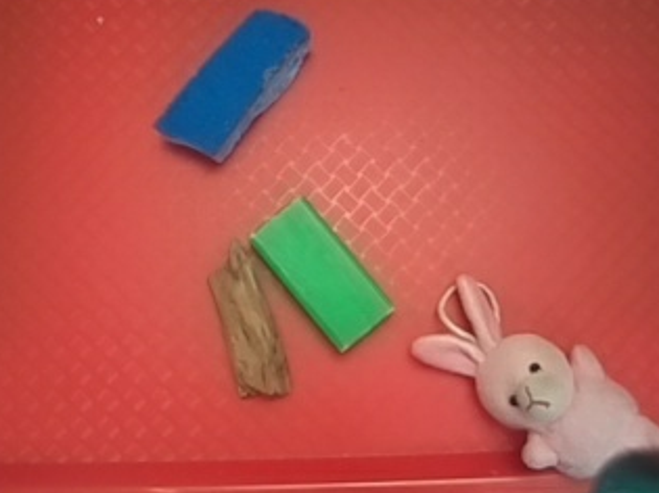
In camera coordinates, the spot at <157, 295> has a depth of 29.1cm.
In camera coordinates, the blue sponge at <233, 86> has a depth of 28.8cm.
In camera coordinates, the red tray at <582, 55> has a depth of 30.8cm.
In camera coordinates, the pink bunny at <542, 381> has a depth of 25.3cm.
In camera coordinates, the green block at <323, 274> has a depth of 27.9cm.
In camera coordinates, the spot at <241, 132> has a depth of 29.3cm.
